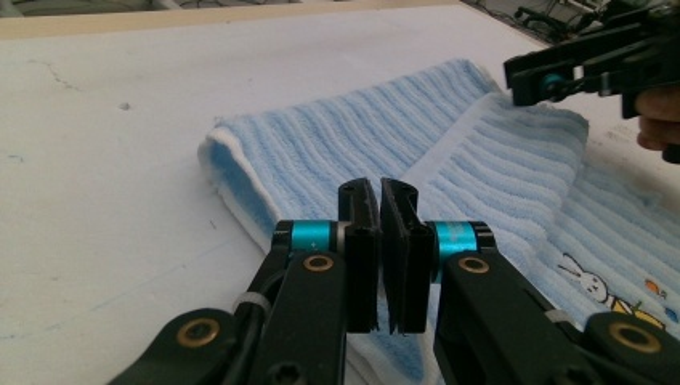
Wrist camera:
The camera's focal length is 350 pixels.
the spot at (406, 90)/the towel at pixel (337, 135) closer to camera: The towel at pixel (337, 135).
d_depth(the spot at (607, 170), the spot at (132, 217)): 5.1in.
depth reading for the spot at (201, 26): 11.6in.
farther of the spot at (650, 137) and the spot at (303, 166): The spot at (650, 137).
